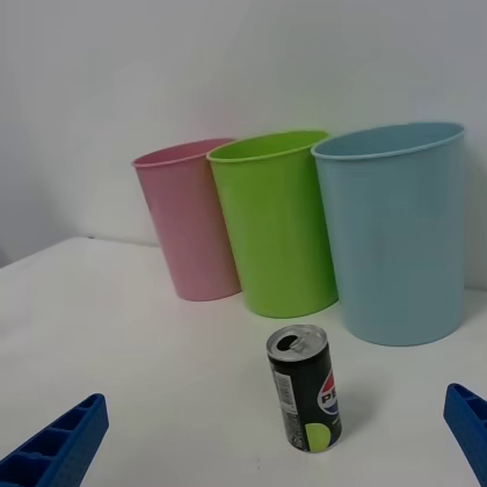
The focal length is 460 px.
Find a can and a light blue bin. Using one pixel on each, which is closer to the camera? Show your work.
Can: pixel (300, 364), depth ≈ 36.4 cm
Light blue bin: pixel (394, 217), depth ≈ 45.1 cm
Compare the depths: 36.4 < 45.1
Answer: can
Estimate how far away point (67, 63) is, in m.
0.888
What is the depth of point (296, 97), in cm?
63.4
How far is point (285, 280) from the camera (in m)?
0.594
